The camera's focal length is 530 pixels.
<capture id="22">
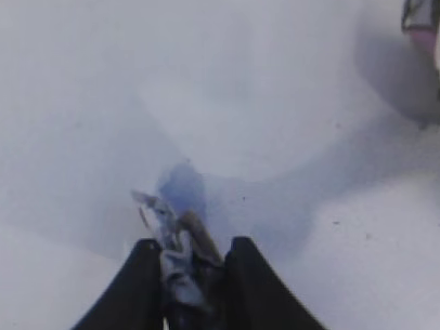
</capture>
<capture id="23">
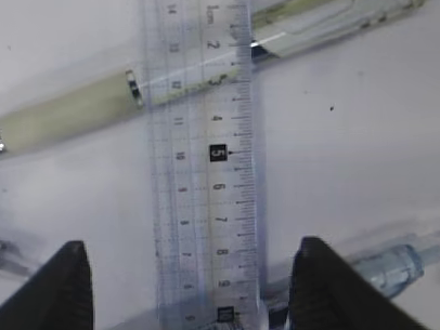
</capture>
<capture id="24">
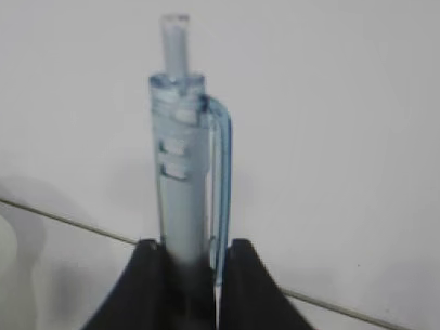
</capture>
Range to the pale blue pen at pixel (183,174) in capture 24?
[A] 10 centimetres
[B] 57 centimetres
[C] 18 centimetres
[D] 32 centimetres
[A]
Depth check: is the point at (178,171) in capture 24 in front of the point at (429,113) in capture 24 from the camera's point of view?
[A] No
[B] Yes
[B]
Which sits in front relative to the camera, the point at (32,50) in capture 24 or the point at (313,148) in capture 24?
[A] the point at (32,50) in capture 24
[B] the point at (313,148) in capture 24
[B]
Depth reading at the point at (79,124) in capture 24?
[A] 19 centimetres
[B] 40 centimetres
[B]
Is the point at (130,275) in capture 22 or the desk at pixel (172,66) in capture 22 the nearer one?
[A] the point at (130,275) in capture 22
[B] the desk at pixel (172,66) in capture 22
[A]
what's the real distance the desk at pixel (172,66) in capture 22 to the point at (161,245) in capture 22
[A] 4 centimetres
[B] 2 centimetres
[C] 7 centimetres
[A]
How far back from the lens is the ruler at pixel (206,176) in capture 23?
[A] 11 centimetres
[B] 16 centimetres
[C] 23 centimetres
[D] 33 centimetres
[B]
